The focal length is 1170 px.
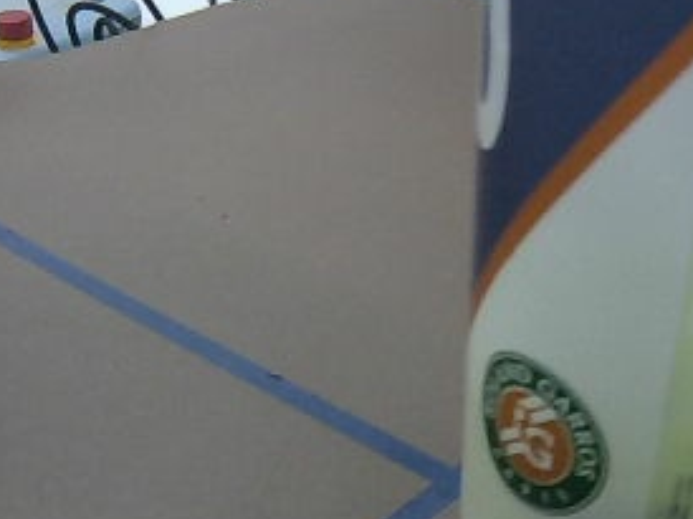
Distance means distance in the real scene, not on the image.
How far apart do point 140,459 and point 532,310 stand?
219 millimetres

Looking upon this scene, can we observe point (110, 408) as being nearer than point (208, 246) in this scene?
Yes

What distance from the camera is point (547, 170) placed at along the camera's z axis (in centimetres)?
17.6

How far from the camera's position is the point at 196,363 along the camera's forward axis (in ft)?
1.386

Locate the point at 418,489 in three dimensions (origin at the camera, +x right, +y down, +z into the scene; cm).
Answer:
(2.2, 7.1, 36.0)

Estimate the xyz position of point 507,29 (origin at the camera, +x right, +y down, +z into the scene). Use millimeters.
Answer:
(24, -34, 178)

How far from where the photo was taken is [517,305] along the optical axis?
0.191 m

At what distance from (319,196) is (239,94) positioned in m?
0.125

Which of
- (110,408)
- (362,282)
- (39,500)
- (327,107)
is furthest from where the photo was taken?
(327,107)

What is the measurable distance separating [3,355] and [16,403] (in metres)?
0.031

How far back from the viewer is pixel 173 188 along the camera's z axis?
541mm

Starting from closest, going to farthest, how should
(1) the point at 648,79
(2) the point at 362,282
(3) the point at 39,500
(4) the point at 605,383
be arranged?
(1) the point at 648,79 < (4) the point at 605,383 < (3) the point at 39,500 < (2) the point at 362,282

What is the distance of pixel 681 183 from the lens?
162 millimetres

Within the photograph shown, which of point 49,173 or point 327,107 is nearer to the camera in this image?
point 49,173

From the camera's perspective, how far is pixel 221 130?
596mm

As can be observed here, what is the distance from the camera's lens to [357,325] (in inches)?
17.42

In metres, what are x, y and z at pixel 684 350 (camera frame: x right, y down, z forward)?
(0.051, 0.014, 0.173)

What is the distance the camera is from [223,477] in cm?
36.8

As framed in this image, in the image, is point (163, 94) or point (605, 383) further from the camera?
point (163, 94)

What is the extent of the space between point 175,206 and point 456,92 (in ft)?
0.621

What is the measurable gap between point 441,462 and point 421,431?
1.8 centimetres

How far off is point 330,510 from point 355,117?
0.298 meters

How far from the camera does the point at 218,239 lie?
501 mm
